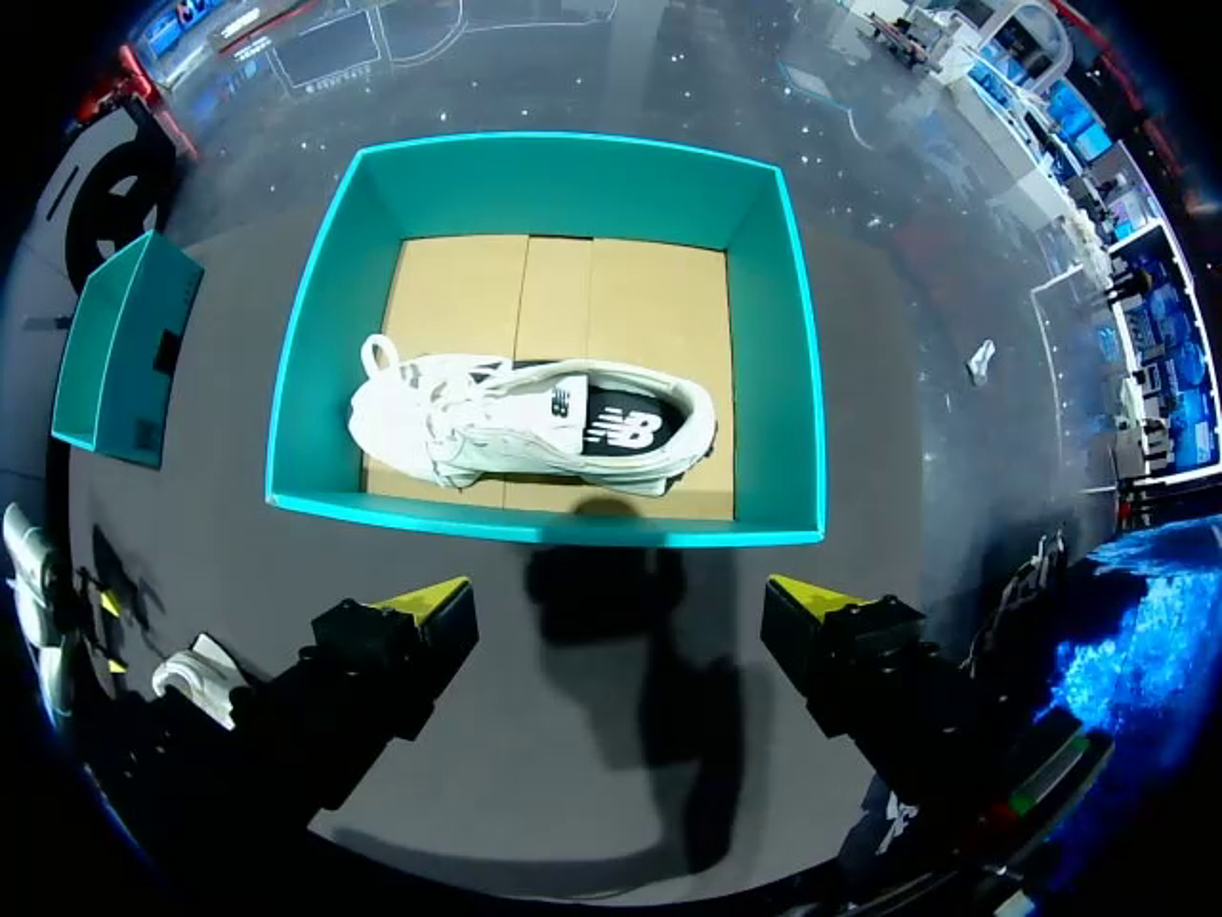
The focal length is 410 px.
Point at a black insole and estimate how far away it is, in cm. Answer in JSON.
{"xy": [625, 425], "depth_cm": 30.7}
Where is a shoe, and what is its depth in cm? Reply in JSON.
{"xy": [447, 419], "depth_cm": 25.9}
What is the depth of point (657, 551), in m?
0.354
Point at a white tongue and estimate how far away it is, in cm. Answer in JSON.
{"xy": [554, 415], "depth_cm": 25.4}
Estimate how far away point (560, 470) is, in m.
0.260
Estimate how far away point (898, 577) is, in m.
0.381
